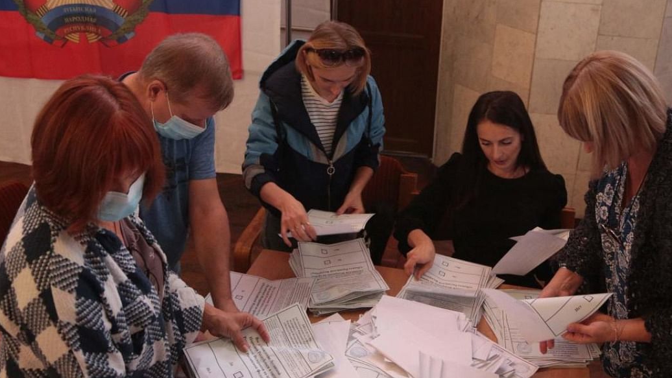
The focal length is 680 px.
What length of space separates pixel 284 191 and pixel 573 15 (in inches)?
91.9

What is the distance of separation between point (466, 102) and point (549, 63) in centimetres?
82

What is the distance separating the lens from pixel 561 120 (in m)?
1.58

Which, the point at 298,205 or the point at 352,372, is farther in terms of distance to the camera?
the point at 298,205

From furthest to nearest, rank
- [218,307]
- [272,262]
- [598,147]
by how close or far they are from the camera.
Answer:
[272,262], [218,307], [598,147]

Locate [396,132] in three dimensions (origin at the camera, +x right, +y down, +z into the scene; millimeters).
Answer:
(494, -458, 5494)

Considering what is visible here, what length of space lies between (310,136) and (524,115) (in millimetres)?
750

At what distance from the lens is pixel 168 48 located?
5.47 feet

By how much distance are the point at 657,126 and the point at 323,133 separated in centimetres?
117

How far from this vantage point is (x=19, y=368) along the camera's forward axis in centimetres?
113

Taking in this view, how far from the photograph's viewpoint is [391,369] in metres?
1.69

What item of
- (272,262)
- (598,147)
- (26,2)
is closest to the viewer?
(598,147)

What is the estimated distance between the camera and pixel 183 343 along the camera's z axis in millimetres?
1497

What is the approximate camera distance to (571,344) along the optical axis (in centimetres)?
180

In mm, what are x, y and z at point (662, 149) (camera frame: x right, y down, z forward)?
(738, -90, 1505)

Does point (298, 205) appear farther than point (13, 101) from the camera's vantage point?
No

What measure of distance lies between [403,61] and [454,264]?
10.9ft

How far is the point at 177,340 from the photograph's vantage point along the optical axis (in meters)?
1.45

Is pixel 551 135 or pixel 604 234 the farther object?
pixel 551 135

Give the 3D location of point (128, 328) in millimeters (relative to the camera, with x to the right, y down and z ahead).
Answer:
(-364, 245, 1199)

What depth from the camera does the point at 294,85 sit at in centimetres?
231

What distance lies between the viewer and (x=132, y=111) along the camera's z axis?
1.10 metres

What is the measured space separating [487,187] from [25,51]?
2.69 metres
